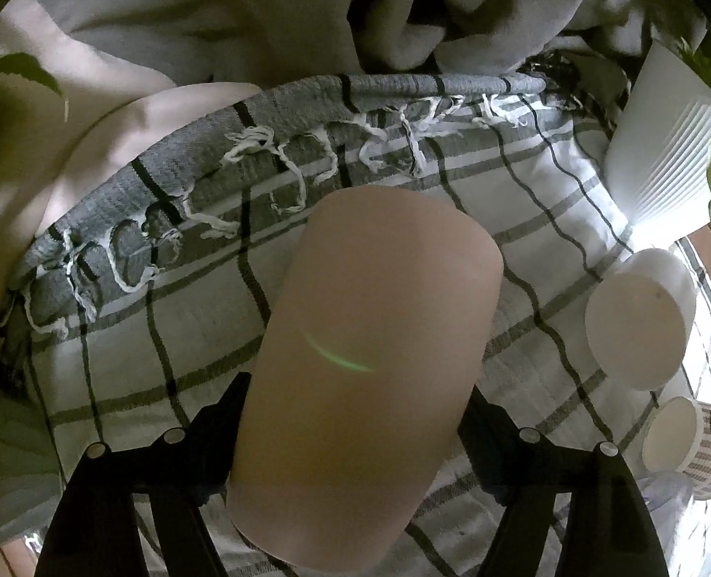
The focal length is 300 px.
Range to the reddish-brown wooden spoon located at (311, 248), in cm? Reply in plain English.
I can't tell, because I don't see any reddish-brown wooden spoon.
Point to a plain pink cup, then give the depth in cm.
(365, 357), 6.7 centimetres
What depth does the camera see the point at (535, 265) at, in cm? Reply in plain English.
15.2 centimetres or so.
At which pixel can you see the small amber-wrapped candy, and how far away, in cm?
I don't see a small amber-wrapped candy.
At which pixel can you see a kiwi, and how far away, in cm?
This image doesn't seem to have a kiwi in it.
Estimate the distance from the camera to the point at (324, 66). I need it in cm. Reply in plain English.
About 13.6 centimetres.
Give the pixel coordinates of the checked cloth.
(159, 337)
